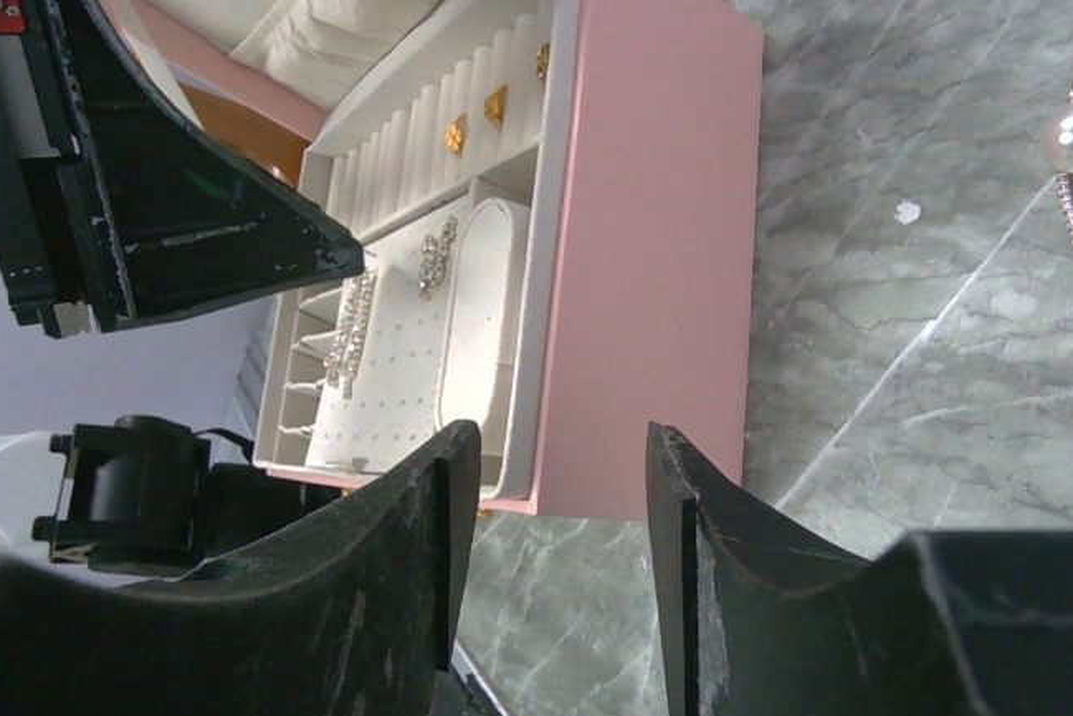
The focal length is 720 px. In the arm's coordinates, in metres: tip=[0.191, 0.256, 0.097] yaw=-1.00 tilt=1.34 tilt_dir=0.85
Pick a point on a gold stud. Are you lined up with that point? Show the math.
Gold stud: at (496, 100)
Where the gripper would land if it went straight down: (813, 487)
Offset right in the picture ≈ -0.058 m
Offset up in the picture ≈ 0.130 m
Picture right, in the arm's axes = (cos(yaw), sin(yaw)) = (cos(-1.00), sin(-1.00)) = (0.540, -0.841)
Picture up, in the arm's axes = (-sin(yaw), cos(yaw)) = (0.841, 0.540)
Move = offset right × picture right + offset up × picture up = -0.058 × (0.540, -0.841) + 0.130 × (0.841, 0.540) = (0.078, 0.119) m
Target = tip + move = (0.191, 0.256) + (0.078, 0.119) = (0.269, 0.375) m
Length of the move = √(0.078² + 0.119²) = 0.142 m
Lined up (within 0.02 m)? 0.142 ≥ 0.02, so no
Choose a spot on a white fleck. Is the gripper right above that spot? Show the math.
White fleck: at (910, 209)
Where the gripper would land if it went straight down: (813, 487)
Offset right in the picture ≈ 0.040 m
Offset up in the picture ≈ 0.072 m
Picture right, in the arm's axes = (cos(yaw), sin(yaw)) = (cos(-1.00), sin(-1.00)) = (0.540, -0.841)
Picture up, in the arm's axes = (-sin(yaw), cos(yaw)) = (0.841, 0.540)
Move = offset right × picture right + offset up × picture up = 0.040 × (0.540, -0.841) + 0.072 × (0.841, 0.540) = (0.082, 0.005) m
Target = tip + move = (0.191, 0.256) + (0.082, 0.005) = (0.273, 0.261) m
Length of the move = √(0.082² + 0.005²) = 0.082 m
Lined up (within 0.02 m)? 0.082 ≥ 0.02, so no
